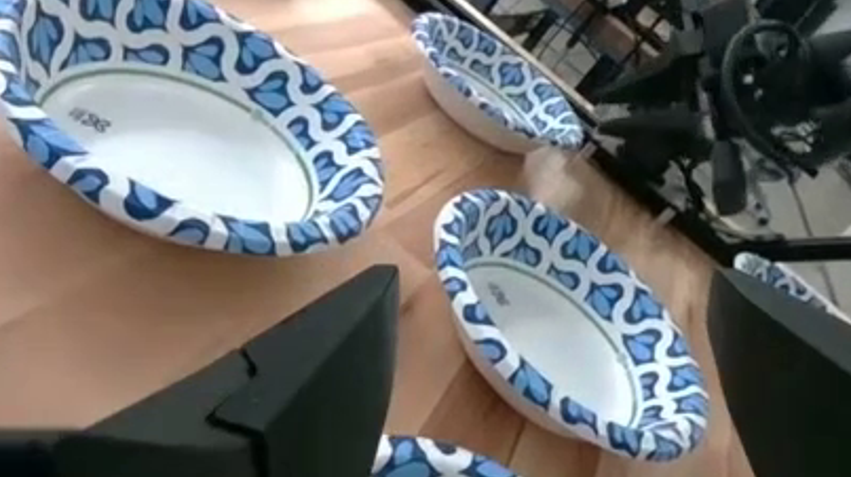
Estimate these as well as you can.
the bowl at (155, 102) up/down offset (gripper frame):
1.0 inches down
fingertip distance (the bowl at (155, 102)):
12.3 inches
